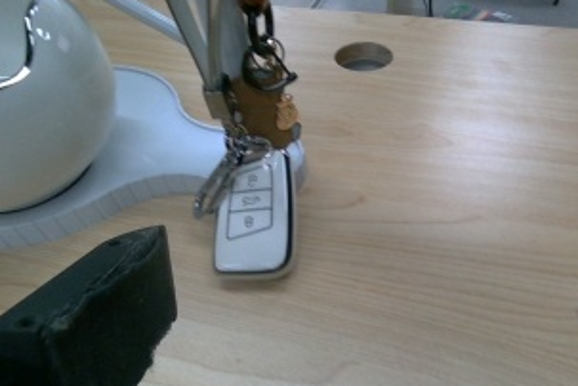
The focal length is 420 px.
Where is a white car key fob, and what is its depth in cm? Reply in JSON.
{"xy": [254, 237], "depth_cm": 20.0}
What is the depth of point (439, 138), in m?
0.28
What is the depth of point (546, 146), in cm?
26.6
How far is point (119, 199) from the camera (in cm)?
23.9
